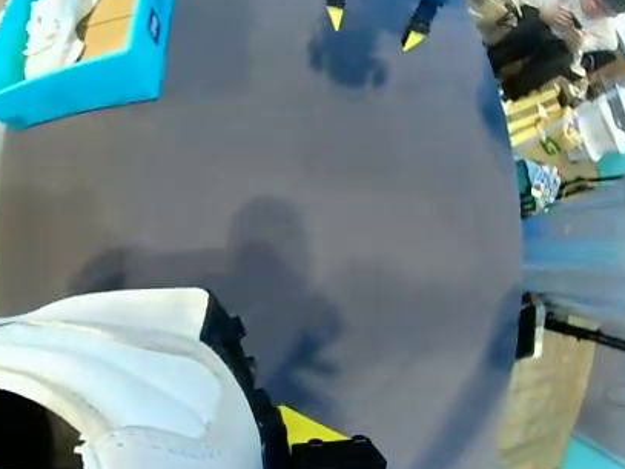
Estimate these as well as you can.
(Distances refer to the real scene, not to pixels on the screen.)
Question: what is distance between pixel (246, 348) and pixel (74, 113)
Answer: Best guess: 48.3 cm.

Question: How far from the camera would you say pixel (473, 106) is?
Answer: Approximately 54.3 cm.

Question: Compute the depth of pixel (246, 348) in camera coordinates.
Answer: Around 43.5 cm.

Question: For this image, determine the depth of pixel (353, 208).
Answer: 48.0 cm.

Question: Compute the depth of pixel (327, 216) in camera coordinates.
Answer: About 47.2 cm from the camera.

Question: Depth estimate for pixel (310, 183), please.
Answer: Roughly 47.2 cm.

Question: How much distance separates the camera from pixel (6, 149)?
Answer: Maybe 38.8 cm.

